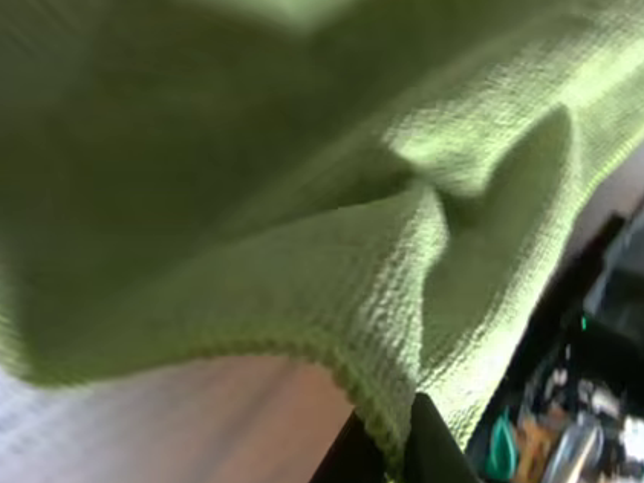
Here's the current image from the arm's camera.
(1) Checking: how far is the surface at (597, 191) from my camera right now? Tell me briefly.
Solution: Depth: 17.5 in.
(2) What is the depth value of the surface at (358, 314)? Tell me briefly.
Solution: I'd estimate 3.3 in.
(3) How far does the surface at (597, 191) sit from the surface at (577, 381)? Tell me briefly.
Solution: 7.1 in
